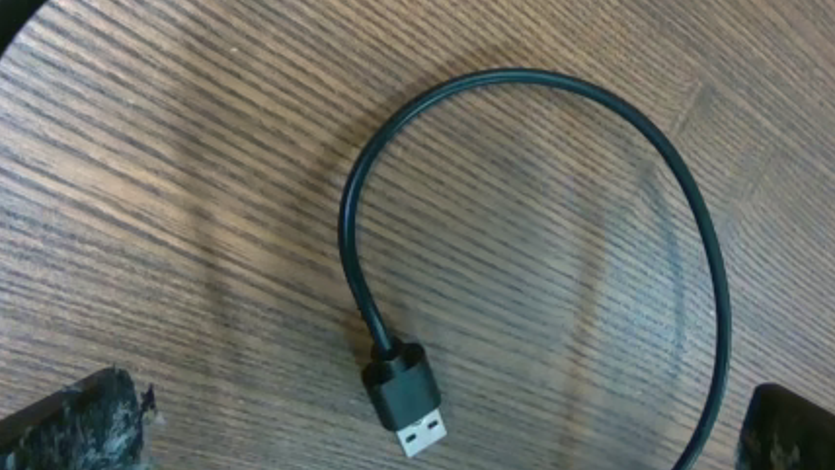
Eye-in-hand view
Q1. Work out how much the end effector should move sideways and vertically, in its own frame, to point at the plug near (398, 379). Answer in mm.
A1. Left by 11 millimeters; down by 29 millimeters

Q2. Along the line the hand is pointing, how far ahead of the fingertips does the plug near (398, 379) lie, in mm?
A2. 37 millimeters

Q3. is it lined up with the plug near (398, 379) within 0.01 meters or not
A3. No

